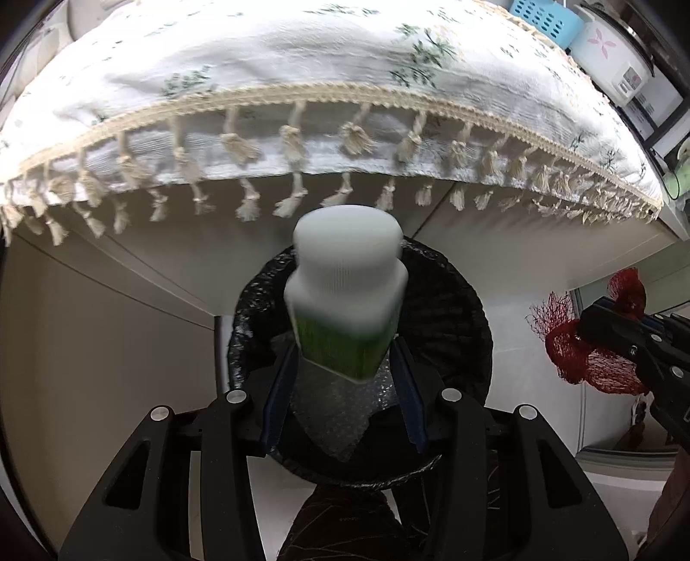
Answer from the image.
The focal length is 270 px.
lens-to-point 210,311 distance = 681 mm
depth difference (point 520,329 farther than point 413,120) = 849 mm
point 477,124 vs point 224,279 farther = point 224,279
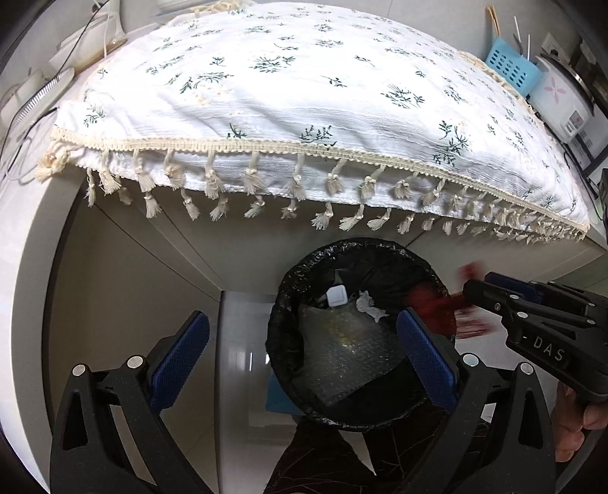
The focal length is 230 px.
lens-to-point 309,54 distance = 167 mm
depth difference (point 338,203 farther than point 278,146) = 59 mm
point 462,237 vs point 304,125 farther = point 462,237
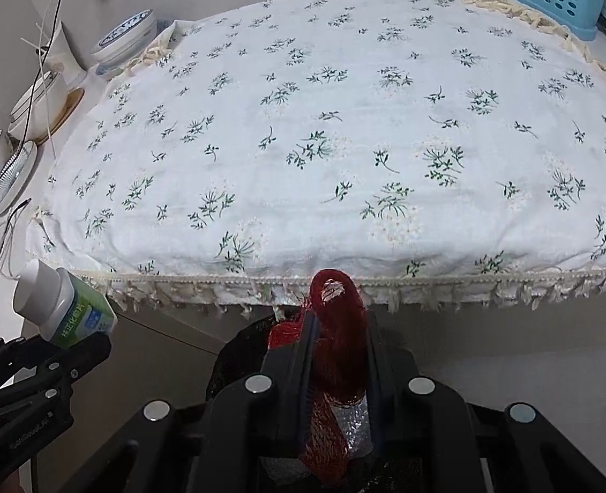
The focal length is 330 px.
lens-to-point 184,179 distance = 323 mm
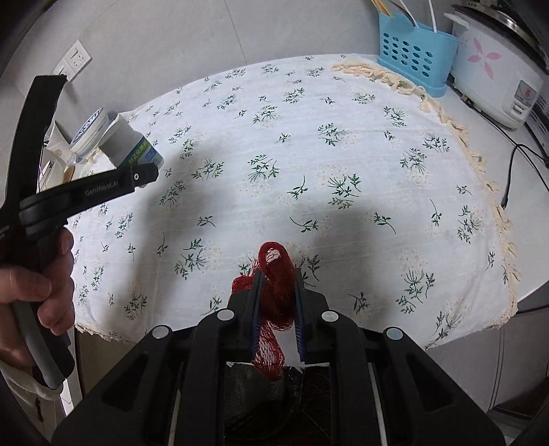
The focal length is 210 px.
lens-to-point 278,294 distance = 113 mm
